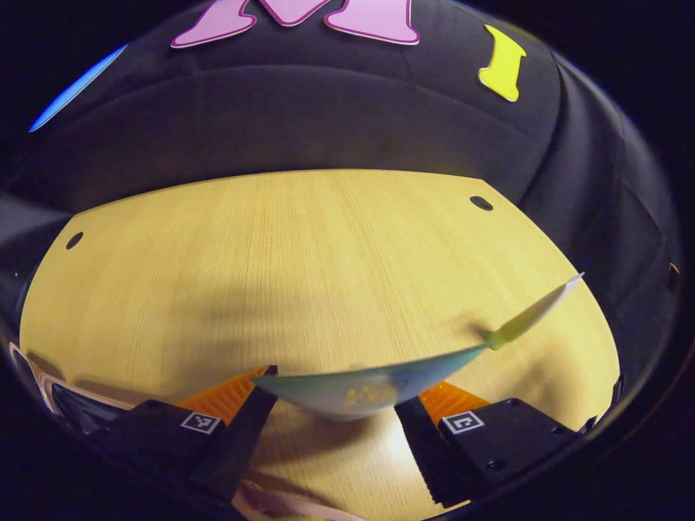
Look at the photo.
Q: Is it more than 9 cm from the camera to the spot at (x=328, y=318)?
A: yes
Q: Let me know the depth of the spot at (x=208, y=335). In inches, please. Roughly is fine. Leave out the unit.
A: 7
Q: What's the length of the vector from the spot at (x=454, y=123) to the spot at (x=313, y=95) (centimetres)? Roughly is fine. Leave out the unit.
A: 27
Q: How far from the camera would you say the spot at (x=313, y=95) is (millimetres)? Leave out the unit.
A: 258
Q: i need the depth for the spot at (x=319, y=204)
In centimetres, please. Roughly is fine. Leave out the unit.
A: 32
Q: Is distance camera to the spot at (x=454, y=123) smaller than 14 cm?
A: no
